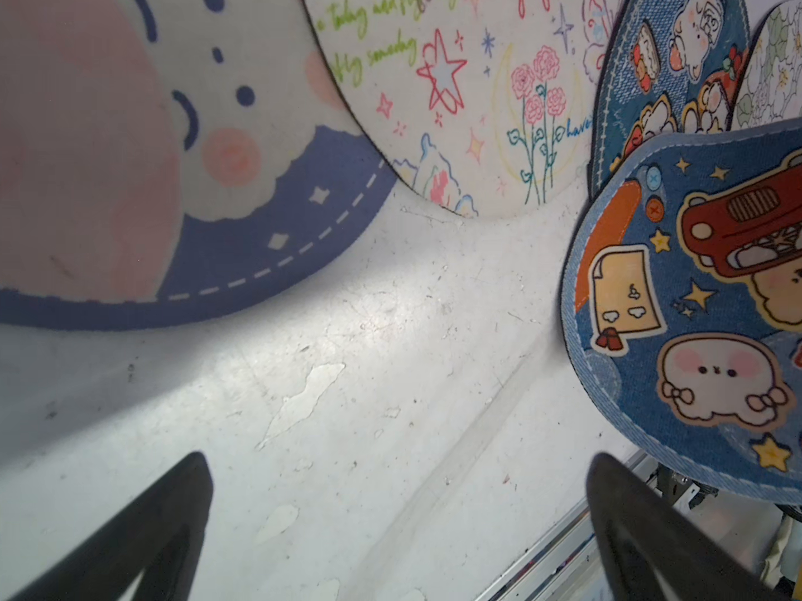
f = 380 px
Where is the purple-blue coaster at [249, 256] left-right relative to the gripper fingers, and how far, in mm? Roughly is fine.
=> 49 mm to the left.
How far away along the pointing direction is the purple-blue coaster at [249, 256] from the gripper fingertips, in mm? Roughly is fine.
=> 43 mm.
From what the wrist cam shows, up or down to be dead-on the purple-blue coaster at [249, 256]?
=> Up.
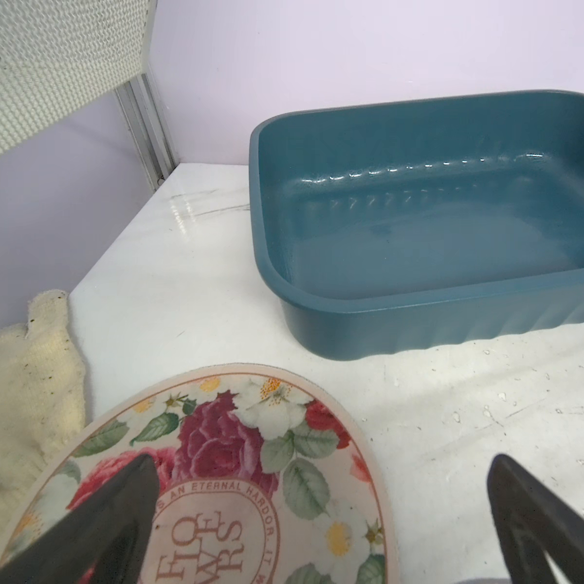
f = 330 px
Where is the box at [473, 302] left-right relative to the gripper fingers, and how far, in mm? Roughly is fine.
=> 76 mm to the right.
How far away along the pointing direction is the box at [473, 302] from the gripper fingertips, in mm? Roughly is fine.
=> 88 mm.
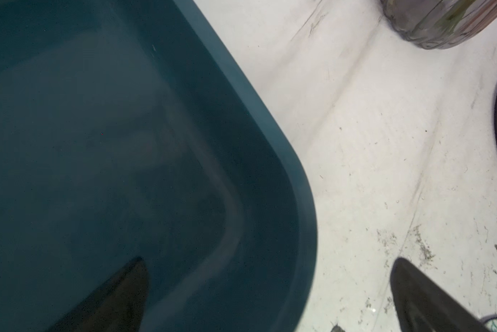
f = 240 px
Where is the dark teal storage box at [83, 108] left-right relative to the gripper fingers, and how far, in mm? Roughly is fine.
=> 113 mm to the left.
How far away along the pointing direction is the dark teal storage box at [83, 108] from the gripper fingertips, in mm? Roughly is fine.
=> 71 mm.
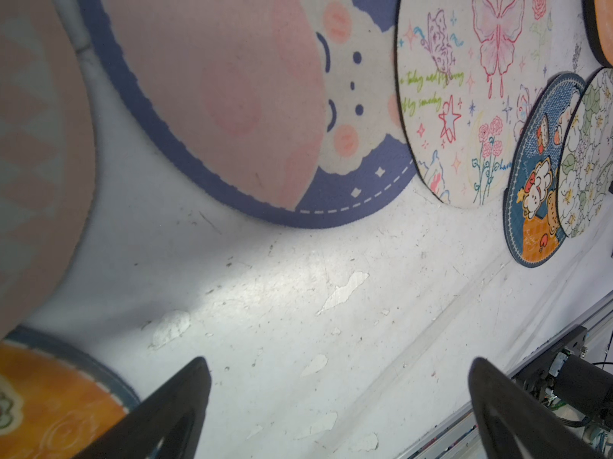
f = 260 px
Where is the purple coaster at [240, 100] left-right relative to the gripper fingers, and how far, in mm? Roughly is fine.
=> 43 mm to the left.
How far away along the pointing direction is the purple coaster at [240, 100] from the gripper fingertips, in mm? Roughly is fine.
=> 56 mm.
